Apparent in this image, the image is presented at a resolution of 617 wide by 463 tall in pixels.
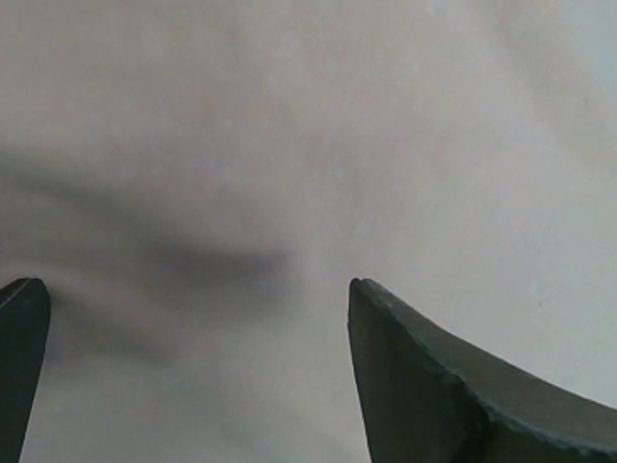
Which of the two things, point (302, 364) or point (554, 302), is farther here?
point (554, 302)

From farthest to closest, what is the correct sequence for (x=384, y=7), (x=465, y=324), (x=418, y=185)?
(x=465, y=324) > (x=418, y=185) > (x=384, y=7)

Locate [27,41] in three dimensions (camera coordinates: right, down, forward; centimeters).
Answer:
(-5.9, -4.0, 12.9)

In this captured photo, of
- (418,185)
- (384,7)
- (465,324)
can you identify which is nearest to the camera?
(384,7)

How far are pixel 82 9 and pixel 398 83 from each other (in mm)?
84

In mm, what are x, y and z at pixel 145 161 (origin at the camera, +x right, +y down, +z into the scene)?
(-38, -16, 148)

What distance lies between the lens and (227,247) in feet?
0.539

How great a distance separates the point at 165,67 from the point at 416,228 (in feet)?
0.282

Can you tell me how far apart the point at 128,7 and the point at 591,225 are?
16.3cm

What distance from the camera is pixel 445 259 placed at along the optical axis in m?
0.198

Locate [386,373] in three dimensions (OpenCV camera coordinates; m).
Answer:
(0.013, 0.024, 0.118)

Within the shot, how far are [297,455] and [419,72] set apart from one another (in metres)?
0.113

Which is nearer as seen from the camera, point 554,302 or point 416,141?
point 416,141

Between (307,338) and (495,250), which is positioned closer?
(307,338)

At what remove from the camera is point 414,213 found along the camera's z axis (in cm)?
18.9

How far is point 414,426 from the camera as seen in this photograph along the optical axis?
10.3 centimetres

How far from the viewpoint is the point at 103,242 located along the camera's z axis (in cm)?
14.9

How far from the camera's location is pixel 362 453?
0.670 ft

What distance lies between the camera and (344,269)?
0.600ft

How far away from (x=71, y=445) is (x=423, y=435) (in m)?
0.099

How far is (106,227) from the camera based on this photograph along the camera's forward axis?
148 mm

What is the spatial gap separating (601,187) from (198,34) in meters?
0.143

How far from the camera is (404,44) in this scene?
17.3 cm
